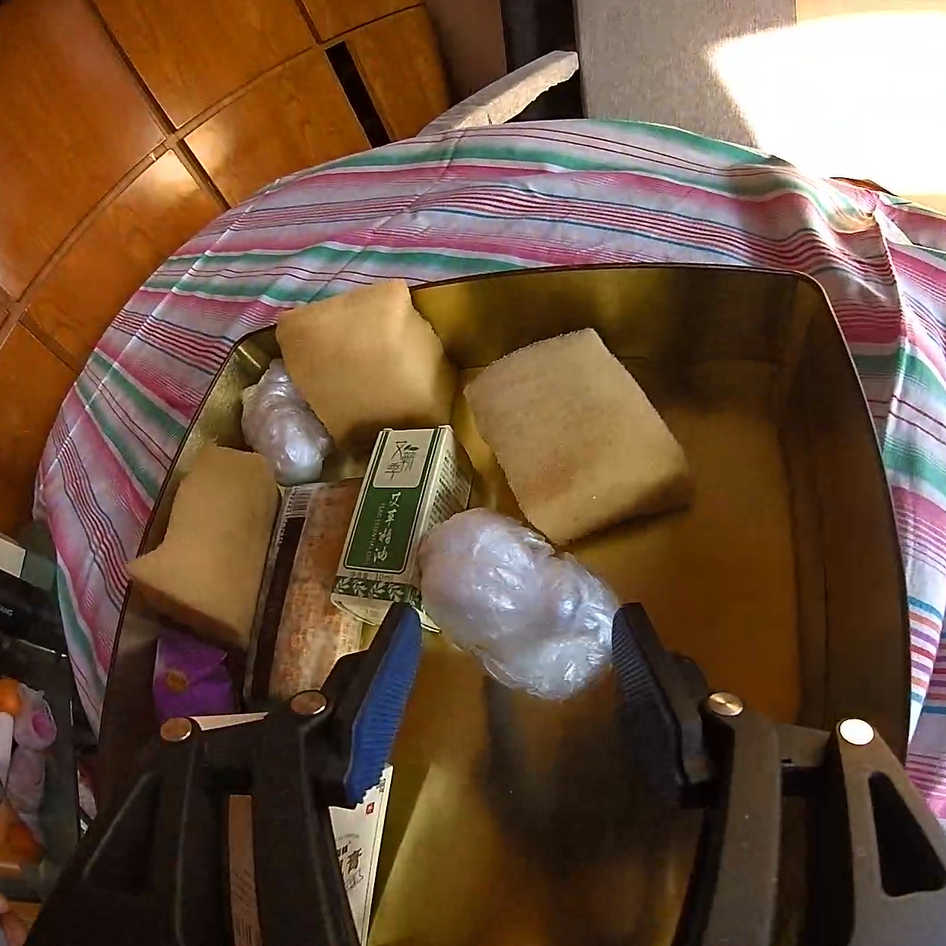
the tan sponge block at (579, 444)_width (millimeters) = 55
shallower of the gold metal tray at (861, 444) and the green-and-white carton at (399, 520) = gold metal tray
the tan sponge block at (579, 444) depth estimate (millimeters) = 147
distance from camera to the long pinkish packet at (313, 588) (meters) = 0.16
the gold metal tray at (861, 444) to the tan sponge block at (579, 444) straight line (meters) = 0.09
